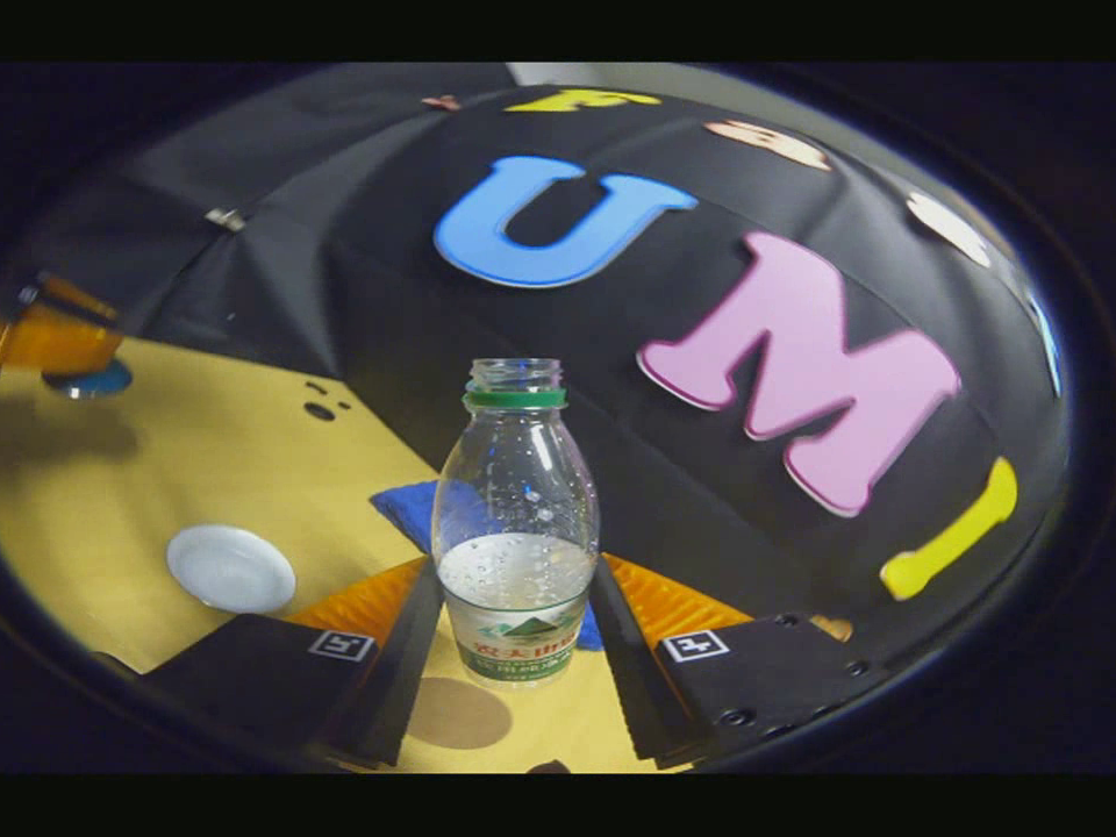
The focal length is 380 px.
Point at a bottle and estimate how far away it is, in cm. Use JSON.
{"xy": [517, 498], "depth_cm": 11.7}
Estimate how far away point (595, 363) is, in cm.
49.5
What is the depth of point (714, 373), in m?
0.418
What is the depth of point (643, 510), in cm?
48.1
